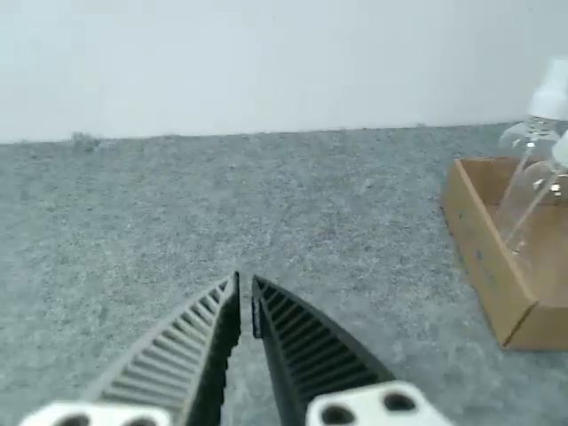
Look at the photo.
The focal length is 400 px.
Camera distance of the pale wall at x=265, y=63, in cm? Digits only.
48.3
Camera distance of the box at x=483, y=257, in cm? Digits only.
31.2
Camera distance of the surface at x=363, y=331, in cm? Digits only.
29.4
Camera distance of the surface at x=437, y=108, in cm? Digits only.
54.1
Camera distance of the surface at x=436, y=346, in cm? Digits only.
28.5
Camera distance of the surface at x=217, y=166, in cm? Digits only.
43.7
